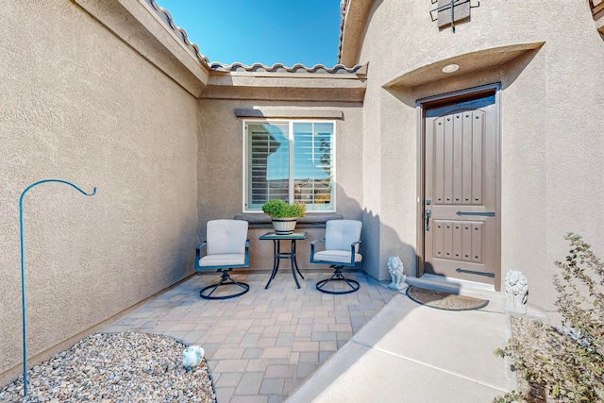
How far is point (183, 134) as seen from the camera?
4145mm

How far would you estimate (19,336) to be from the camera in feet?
6.45

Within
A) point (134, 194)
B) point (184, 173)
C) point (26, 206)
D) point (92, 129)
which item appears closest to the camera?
point (26, 206)

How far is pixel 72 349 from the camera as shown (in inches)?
90.1

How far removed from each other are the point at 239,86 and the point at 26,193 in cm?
329

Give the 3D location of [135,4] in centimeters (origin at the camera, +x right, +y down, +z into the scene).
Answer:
(-186, -220, 281)

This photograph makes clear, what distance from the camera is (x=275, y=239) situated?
383cm

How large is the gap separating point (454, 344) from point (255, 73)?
465cm

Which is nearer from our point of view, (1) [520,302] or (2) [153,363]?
(2) [153,363]

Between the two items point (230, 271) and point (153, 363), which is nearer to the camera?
point (153, 363)

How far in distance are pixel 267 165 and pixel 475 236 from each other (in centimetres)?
348

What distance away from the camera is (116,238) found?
2.81 metres

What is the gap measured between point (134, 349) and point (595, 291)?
4431 millimetres

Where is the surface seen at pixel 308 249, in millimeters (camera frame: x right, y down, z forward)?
(111, 871, 4559)

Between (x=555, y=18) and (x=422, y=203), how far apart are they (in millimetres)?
2383

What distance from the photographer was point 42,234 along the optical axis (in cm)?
213

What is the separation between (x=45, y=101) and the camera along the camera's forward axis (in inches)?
84.9

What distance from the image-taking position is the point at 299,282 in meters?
4.05

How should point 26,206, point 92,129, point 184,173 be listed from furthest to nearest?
point 184,173
point 92,129
point 26,206

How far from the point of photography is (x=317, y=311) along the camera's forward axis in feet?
9.75

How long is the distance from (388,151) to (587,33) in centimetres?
218

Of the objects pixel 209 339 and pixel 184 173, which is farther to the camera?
pixel 184 173

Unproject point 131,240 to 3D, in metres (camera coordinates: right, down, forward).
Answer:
(-2.04, 0.46, 3.01)
